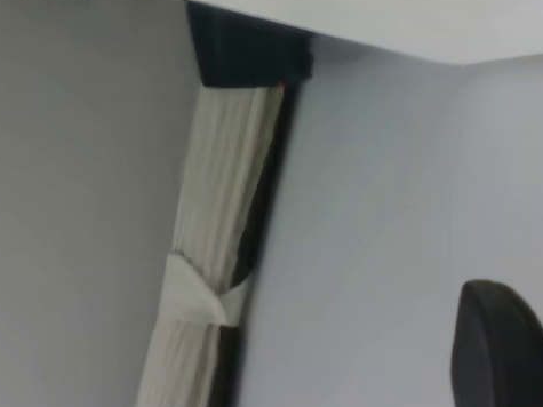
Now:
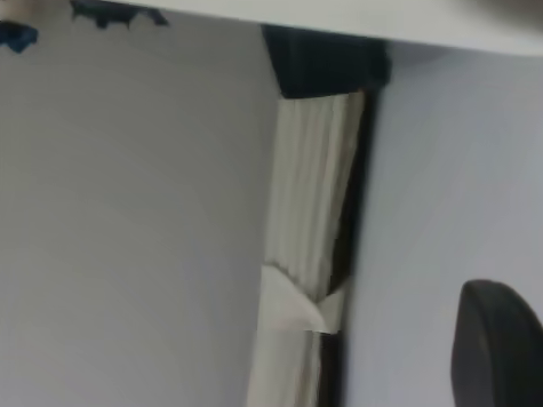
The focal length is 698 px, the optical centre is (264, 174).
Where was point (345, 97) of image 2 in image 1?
[265, 90]
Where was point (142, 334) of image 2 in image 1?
[35, 317]
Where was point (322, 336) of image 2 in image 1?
[222, 329]
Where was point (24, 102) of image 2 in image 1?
out of view
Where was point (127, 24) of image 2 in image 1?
out of view
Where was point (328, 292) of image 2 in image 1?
[232, 285]
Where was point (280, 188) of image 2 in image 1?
[193, 176]
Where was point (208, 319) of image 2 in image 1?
[107, 306]
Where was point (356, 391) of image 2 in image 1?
[250, 385]
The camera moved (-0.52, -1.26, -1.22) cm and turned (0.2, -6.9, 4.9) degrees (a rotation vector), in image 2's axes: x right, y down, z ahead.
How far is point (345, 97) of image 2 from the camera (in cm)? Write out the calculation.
In image 1: (265, 90)
Lens distortion: small
Without the rotation = (265, 90) rotated by (-0.2, 6.9, -4.9) degrees = (342, 89)
Parallax in y = 89 - 97 = -8 px, too small to triangulate
Estimated depth ≈ 118.9 cm
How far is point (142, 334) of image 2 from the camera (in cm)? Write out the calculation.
In image 1: (35, 317)
Lens distortion: small
Without the rotation = (35, 317) rotated by (-0.2, 6.9, -4.9) degrees = (137, 330)
Parallax in x = 137 - 142 = -5 px, too small to triangulate
Estimated depth ≈ 146.6 cm
